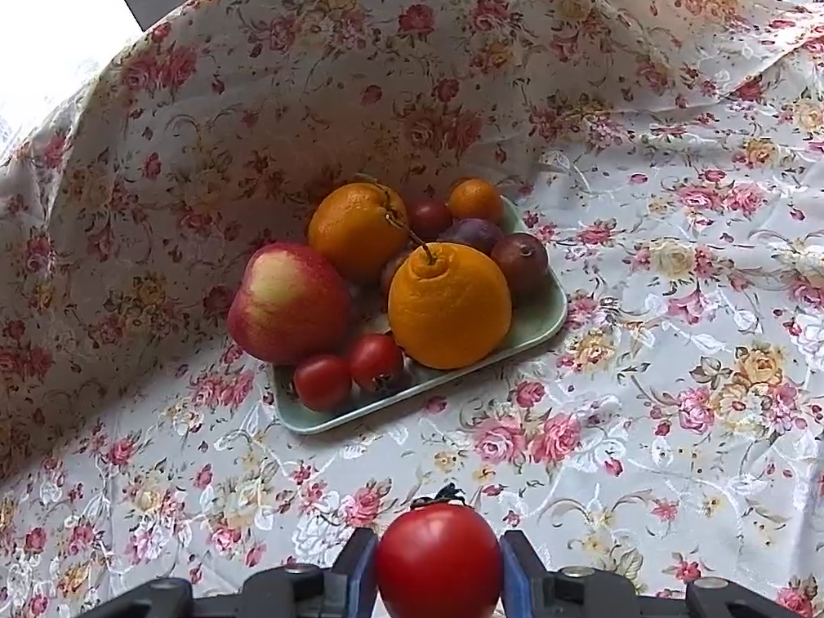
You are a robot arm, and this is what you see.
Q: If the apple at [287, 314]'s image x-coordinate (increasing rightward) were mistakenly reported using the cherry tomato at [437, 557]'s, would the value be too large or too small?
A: too large
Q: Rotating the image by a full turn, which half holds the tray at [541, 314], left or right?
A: right
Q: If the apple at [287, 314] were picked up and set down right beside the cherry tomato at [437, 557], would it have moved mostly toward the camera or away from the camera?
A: toward the camera
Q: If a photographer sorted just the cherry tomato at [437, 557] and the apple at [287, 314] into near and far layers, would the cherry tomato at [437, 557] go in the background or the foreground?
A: the foreground
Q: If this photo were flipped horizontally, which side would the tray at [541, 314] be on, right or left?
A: left
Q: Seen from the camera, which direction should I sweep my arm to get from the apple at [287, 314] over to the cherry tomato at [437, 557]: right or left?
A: right
